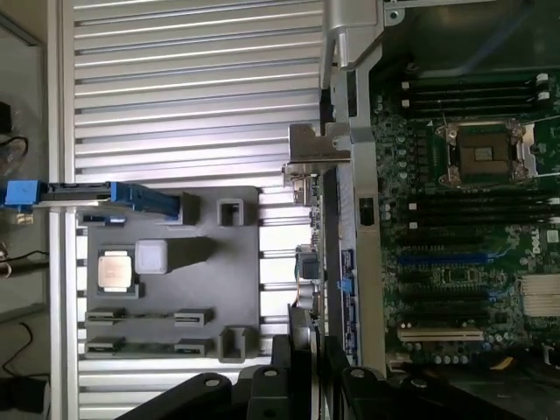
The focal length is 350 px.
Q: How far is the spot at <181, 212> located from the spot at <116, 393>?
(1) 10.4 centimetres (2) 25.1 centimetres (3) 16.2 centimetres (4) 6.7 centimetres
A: (2)
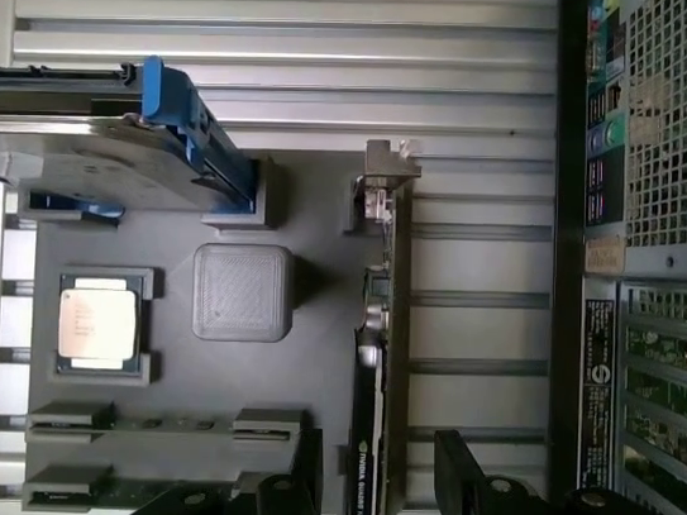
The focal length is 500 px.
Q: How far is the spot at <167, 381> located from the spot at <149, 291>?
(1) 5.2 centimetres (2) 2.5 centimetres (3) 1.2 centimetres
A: (1)
